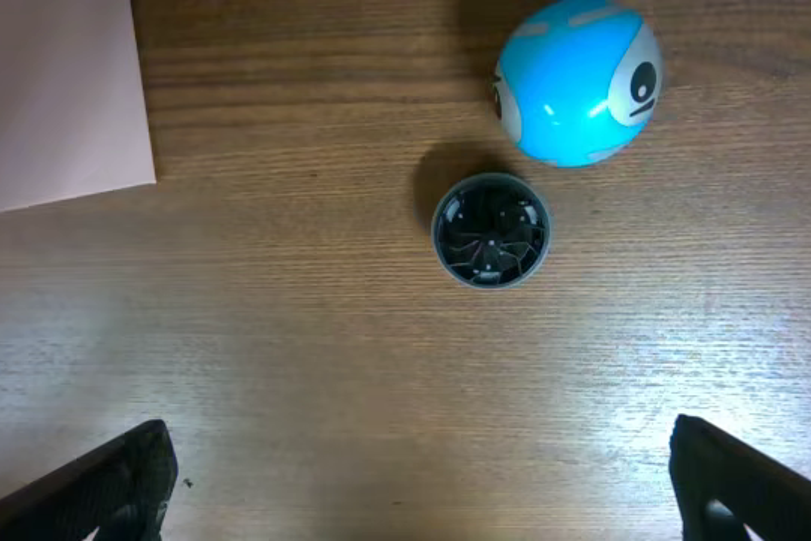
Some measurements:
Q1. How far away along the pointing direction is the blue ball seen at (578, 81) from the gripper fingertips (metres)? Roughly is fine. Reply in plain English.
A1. In the pointing direction, the distance still to close between the jaws and the blue ball seen at (578, 81) is 0.10 metres.

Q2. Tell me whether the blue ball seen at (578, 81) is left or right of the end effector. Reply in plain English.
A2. Relative to the gripper, the blue ball seen at (578, 81) is on the right.

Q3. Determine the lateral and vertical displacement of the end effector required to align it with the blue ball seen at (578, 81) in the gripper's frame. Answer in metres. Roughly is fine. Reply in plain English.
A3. In gripper coordinates, pointing the fingers straight at the blue ball seen at (578, 81) calls for a shift of 0.06 metres to the right and 0.06 metres up.

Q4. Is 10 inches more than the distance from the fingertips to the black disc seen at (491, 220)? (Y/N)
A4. Y

